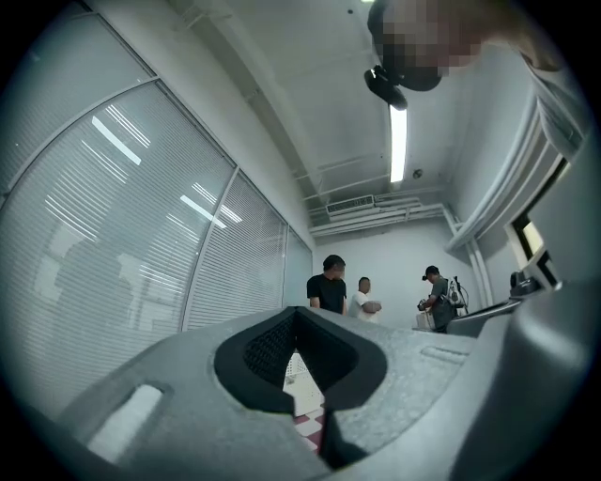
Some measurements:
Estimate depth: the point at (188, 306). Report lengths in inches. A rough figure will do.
25 in
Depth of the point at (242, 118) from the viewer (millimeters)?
1389 mm
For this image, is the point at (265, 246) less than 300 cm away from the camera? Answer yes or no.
Yes
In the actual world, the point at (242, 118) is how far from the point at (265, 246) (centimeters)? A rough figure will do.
163 cm
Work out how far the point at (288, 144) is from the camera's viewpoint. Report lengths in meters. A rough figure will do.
2.12 m
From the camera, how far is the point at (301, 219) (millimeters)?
2674 mm
